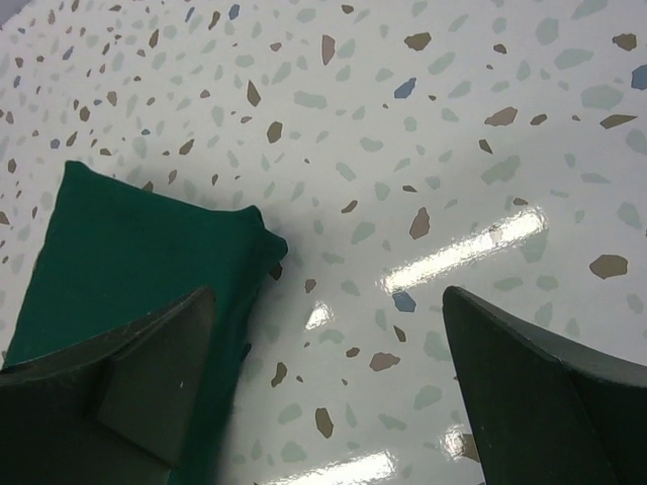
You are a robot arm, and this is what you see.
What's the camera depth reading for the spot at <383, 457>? 26 cm
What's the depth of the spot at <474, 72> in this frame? 28 cm
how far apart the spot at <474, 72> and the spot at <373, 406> 24 cm
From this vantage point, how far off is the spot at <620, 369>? 7 cm
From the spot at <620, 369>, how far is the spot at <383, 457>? 22 cm
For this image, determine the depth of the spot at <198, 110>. 36 cm
